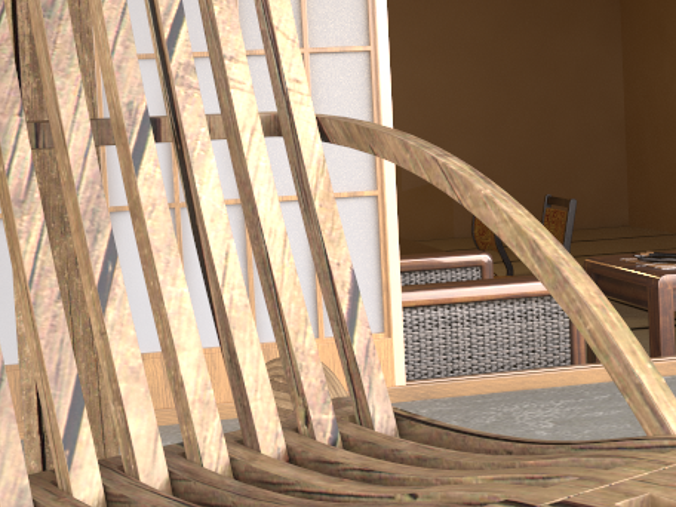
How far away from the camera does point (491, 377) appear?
2675mm

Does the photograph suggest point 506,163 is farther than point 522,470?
Yes

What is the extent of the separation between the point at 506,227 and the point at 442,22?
942 cm

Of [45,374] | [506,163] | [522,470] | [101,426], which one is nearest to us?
[522,470]

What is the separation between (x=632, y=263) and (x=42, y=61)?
2.78 meters

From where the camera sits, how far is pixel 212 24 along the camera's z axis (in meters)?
1.26

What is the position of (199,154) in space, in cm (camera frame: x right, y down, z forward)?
(-13, -9, 121)

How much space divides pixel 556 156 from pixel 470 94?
89 centimetres

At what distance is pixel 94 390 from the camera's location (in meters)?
1.46

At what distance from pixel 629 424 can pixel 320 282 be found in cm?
122

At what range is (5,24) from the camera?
3.73 feet

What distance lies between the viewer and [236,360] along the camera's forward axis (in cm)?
117

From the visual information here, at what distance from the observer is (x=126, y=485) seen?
1.07 metres

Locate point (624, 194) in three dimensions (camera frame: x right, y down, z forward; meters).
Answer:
(2.37, -0.48, 10.75)

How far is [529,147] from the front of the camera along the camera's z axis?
10570 millimetres

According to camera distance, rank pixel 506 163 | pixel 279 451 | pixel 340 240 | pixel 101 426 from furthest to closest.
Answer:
pixel 506 163, pixel 101 426, pixel 340 240, pixel 279 451

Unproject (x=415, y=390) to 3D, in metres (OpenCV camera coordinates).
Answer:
(0.16, 0.27, 2.64)

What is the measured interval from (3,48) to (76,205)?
0.48ft

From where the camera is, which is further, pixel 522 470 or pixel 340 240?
pixel 340 240

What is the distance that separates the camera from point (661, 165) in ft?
33.0

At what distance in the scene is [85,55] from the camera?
1.43 m

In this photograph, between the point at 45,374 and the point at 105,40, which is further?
the point at 105,40

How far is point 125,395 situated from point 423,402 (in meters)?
1.56
